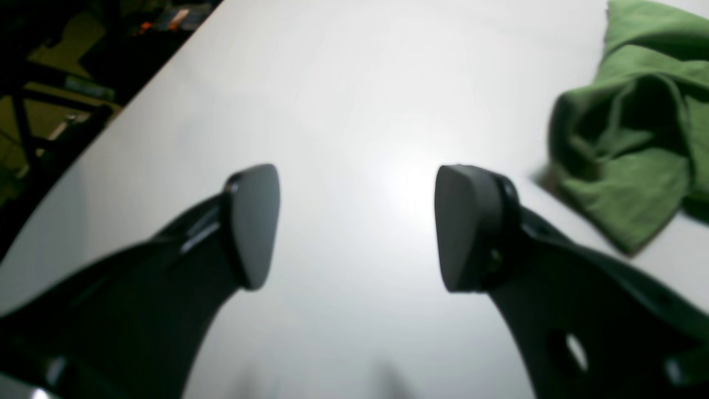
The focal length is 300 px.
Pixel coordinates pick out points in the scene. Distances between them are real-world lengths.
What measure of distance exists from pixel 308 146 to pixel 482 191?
21.2cm

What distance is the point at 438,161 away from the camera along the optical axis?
239mm

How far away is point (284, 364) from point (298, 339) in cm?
1.5

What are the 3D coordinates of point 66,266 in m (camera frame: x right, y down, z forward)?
(-0.233, 0.050, 0.235)

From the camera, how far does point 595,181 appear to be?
0.672ft

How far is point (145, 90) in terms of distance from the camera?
35.5cm

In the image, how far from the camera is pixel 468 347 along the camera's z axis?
0.556 ft

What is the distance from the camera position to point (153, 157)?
0.948 feet

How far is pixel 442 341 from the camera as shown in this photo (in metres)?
0.173

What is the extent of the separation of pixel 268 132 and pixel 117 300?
250mm

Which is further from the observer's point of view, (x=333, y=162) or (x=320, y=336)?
(x=333, y=162)

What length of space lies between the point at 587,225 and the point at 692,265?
0.057 m

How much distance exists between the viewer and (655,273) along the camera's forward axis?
0.572ft

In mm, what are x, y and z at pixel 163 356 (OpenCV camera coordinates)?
(-41, 32, 61)

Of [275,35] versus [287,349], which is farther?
[275,35]

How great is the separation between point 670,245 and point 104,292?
0.881 feet

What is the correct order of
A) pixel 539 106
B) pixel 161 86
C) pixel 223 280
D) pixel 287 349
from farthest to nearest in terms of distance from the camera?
1. pixel 161 86
2. pixel 539 106
3. pixel 287 349
4. pixel 223 280

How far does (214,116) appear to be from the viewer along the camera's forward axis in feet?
1.013

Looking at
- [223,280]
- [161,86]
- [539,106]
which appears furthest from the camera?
[161,86]

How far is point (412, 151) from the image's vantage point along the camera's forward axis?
9.78 inches

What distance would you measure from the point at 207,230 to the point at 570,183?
8.71 inches

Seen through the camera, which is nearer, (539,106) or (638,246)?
(638,246)

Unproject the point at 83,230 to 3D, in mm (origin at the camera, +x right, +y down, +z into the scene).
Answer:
(-234, 24, 252)
